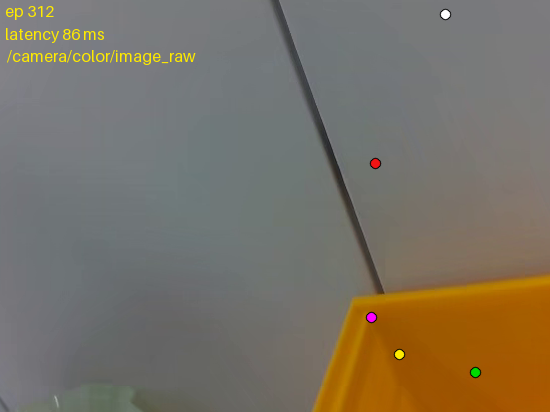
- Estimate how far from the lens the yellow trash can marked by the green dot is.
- 324 mm
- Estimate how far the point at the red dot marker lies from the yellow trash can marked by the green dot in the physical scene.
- 124 mm
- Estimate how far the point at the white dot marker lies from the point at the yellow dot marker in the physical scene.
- 178 mm
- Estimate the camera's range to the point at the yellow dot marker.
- 333 mm
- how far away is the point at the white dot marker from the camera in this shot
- 268 mm
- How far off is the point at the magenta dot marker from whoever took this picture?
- 331 mm
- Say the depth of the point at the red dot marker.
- 313 mm
